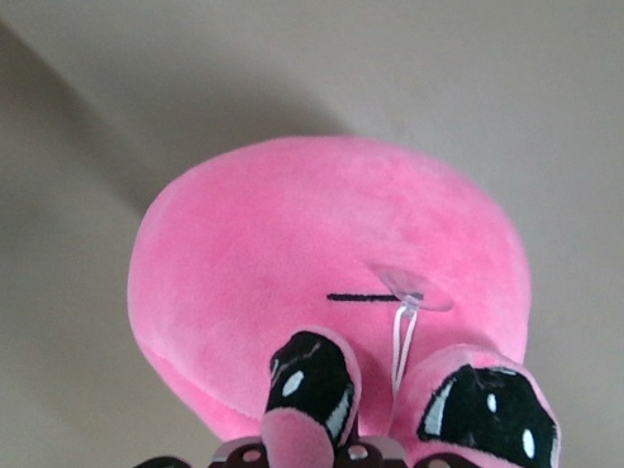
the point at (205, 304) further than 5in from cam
Yes.

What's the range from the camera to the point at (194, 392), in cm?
About 16.3cm from the camera.

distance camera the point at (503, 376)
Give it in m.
Approximately 0.125m.

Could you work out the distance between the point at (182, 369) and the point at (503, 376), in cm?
Just about 10.2cm.

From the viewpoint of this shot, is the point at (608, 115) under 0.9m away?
Yes.

